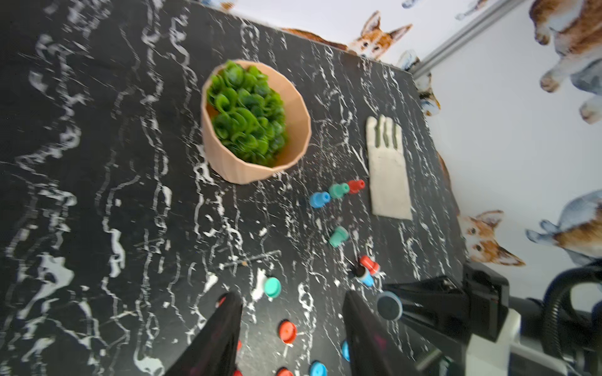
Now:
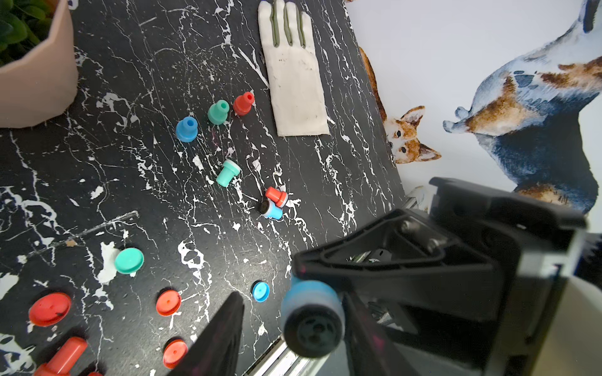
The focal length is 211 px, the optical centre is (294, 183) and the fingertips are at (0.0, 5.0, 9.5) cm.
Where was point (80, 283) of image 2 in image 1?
[243, 294]
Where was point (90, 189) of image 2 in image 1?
[260, 228]
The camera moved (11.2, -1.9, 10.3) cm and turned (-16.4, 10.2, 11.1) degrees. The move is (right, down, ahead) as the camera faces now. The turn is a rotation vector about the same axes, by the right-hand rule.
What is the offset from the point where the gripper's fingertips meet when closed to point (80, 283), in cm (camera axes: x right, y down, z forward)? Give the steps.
In image 1: (243, 294)
Lens distortion: small
Without the rotation = (243, 294) rotated by (16.4, -10.2, -11.1) degrees = (225, 239)
Disparity in x = 225 - 80 = 145 px
Pixels from centre = 225 - 294 = -69 px
Depth = (focal length × move right - pixels from centre × move ahead) / disparity = (211 × 11.2 - (-69) × 10.3) / 145 = (2363.2 - (-710.7)) / 145 = 3073.9 / 145 = 21.2 cm
Right of the camera ≈ -21.6 cm
Down from the camera ≈ 9.5 cm
Offset = (right, down, depth) - fingertips = (-21.6, 9.5, 21.2) - (0.0, 5.0, 9.5) = (-21.6, 4.5, 11.7) cm
Between the fingers? no
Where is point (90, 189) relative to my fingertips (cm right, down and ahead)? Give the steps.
In image 1: (260, 228)
Lens distortion: small
Without the rotation = (260, 228) rotated by (16.4, -10.2, -11.1) degrees = (225, 177)
Disparity in x = 225 - 90 = 135 px
Pixels from centre = 225 - 294 = -69 px
Depth = (focal length × move right - pixels from centre × move ahead) / disparity = (211 × 11.2 - (-69) × 10.3) / 135 = (2363.2 - (-710.7)) / 135 = 3073.9 / 135 = 22.8 cm
Right of the camera = (x - centre x) × depth / focal length = (90 - 294) × 22.8 / 211 = -22.0 cm
Down from the camera = (y - centre y) × depth / focal length = (189 - 183) × 22.8 / 211 = 0.6 cm
Offset = (right, down, depth) - fingertips = (-22.0, 0.6, 22.8) - (0.0, 5.0, 9.5) = (-22.0, -4.4, 13.3) cm
Between the fingers? no
